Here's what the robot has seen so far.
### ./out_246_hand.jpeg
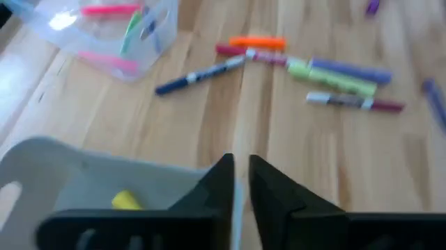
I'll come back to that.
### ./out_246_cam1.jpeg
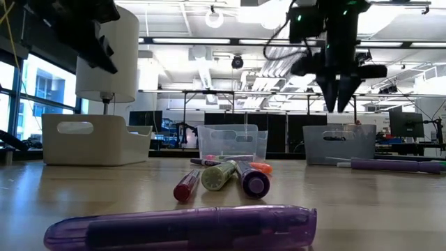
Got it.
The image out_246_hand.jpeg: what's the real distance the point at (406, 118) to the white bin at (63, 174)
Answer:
44.4 cm
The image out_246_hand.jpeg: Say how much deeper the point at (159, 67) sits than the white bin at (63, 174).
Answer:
7.3 cm
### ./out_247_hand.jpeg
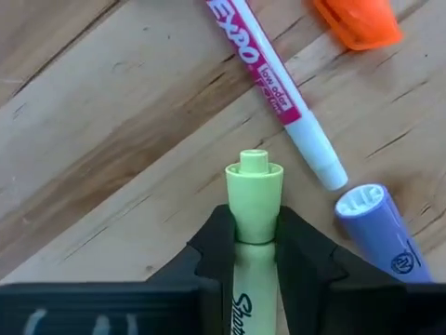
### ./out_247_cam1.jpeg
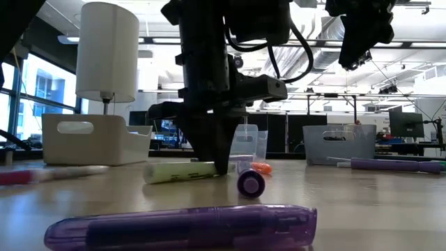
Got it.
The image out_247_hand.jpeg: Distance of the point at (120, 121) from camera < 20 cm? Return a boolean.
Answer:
true
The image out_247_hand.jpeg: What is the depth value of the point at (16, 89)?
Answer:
9.6 cm
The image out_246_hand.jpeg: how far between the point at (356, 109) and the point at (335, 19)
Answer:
18.0 cm
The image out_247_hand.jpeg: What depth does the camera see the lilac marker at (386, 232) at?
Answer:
9.6 cm
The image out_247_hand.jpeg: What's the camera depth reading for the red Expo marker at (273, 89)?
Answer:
9.4 cm
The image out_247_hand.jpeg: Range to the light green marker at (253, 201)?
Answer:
9.1 cm
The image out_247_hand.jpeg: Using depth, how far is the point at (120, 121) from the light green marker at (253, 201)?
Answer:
5.0 cm
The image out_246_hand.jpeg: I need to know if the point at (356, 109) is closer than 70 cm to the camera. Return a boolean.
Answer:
true
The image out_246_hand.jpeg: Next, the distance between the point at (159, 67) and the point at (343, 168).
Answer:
27.9 cm
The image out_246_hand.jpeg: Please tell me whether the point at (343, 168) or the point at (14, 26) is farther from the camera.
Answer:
the point at (14, 26)
